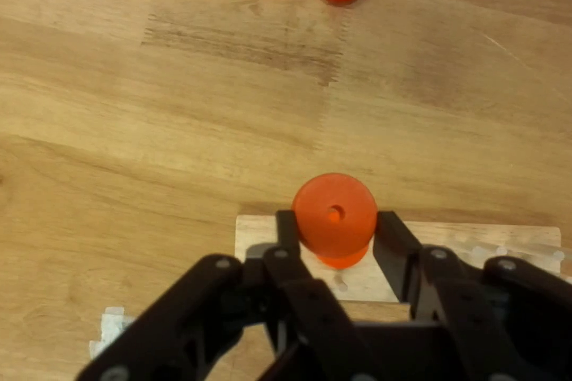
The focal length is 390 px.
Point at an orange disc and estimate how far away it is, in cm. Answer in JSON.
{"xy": [334, 204], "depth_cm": 17.0}
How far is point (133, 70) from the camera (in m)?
0.264
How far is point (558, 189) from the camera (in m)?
0.269
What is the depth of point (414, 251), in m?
0.130
